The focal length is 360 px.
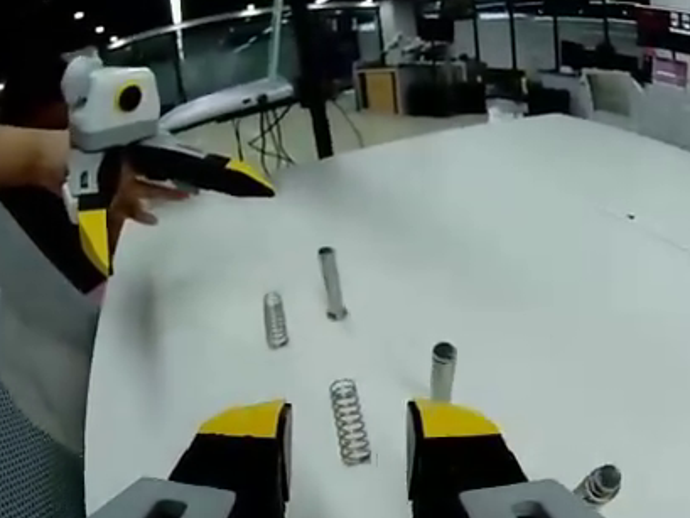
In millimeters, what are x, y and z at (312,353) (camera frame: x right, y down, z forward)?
(-22, 66, 243)

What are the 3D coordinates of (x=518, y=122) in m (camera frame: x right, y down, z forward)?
(0.476, -0.368, 0.844)

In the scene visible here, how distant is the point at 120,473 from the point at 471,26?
6206 mm

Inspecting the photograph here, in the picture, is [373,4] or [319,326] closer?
[319,326]

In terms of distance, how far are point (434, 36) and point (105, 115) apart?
5.26 metres

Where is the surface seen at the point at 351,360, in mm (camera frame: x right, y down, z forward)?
(5, 68, 233)

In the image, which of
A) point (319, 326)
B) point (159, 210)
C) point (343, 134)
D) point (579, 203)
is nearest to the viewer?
point (319, 326)

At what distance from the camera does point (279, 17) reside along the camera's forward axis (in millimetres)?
424

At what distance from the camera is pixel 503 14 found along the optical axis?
161.42 inches

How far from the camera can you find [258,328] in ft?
0.89

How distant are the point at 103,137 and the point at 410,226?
0.31 meters

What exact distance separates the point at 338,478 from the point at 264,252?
0.862 feet

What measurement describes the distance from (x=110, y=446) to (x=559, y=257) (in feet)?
1.31

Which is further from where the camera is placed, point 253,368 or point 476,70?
point 476,70

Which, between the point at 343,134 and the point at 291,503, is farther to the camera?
the point at 343,134

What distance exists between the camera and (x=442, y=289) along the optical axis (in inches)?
11.28

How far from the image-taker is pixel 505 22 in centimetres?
416.2

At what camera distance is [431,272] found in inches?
12.22

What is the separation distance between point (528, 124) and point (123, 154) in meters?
0.93

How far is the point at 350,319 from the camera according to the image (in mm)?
269

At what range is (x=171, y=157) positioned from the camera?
0.883 ft

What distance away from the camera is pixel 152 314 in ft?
0.98

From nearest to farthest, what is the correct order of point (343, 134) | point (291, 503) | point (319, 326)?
point (291, 503) < point (319, 326) < point (343, 134)
